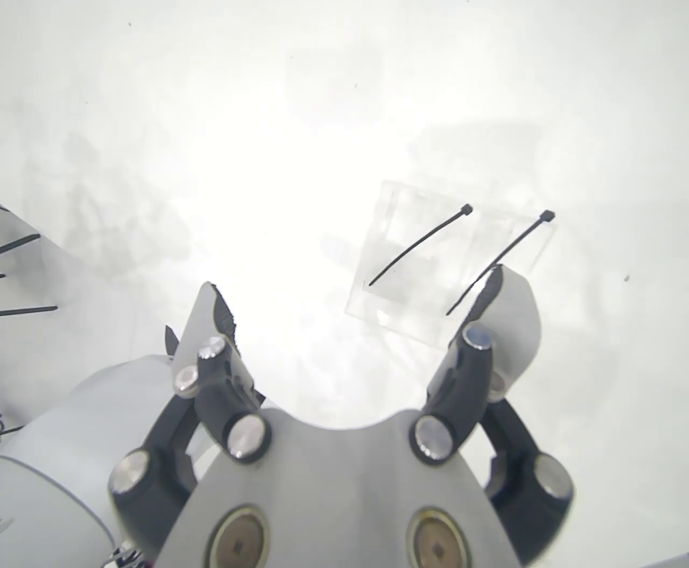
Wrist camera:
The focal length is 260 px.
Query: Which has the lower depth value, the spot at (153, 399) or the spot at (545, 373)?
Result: the spot at (545, 373)
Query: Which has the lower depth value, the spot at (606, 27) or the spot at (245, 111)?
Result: the spot at (606, 27)
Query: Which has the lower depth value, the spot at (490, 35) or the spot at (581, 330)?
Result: the spot at (490, 35)
